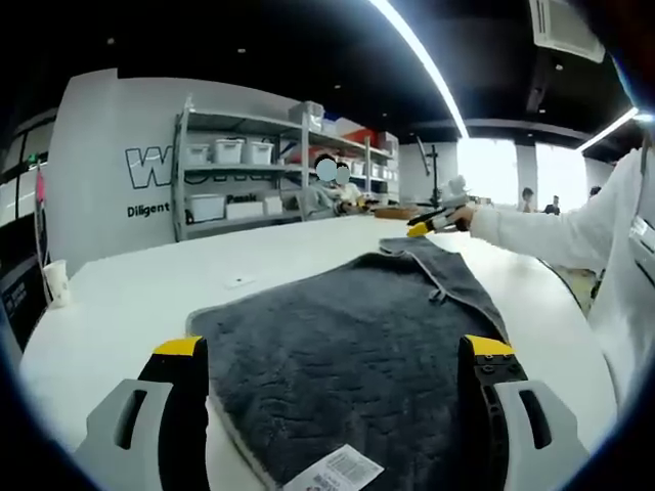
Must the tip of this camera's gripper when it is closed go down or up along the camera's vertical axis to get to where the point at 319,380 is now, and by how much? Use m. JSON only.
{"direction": "down", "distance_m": 0.058}

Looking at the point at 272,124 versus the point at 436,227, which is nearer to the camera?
the point at 436,227

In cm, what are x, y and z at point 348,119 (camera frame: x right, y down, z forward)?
(35.9, -276.5, 419.4)

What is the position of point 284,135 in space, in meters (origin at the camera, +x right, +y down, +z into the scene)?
(-0.693, -1.580, 2.798)

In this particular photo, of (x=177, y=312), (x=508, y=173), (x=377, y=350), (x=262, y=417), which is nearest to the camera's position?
(x=262, y=417)

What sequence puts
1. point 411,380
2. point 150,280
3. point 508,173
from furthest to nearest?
point 508,173 → point 150,280 → point 411,380

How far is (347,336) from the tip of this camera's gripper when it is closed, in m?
0.101

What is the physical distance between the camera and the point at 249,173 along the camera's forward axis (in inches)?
102.17

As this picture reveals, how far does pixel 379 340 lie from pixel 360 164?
3.752 m

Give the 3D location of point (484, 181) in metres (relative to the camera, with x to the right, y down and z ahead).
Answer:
(4.123, -1.719, 4.633)

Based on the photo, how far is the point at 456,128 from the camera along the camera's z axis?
4434mm

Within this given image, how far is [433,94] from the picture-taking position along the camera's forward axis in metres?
3.011

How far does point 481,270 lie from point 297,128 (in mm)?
2688

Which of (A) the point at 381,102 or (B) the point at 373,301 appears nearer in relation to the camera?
(B) the point at 373,301

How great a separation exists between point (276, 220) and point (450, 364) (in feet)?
9.913

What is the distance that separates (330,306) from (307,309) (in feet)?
0.099

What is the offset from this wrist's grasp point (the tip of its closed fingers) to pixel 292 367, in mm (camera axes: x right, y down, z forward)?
(-32, 56, 40)

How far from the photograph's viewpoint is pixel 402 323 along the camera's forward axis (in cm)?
22.9

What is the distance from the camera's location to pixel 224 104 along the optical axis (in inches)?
85.04

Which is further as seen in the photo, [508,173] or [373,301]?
[508,173]

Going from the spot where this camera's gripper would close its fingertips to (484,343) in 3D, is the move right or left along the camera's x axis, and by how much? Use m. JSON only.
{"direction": "right", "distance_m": 0.080}

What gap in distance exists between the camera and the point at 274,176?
296.2cm

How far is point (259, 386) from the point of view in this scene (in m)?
0.139

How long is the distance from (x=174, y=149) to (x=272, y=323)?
2599 millimetres

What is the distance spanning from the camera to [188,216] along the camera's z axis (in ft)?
6.160

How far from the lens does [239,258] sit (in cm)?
51.7

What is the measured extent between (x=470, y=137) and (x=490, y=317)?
6577 mm
